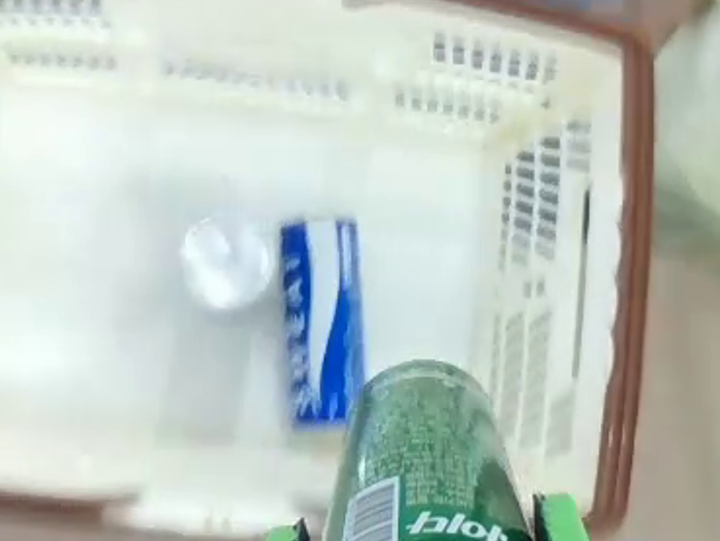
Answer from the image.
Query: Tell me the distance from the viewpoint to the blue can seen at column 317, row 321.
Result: I'd estimate 45.3cm.
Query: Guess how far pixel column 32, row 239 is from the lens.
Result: Roughly 44.5cm from the viewpoint.
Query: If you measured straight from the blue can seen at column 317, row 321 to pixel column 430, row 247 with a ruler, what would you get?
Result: Roughly 11.3cm.
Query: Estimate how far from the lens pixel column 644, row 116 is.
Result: Looks like 34.4cm.
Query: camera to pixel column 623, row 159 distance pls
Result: Its depth is about 33.9cm.
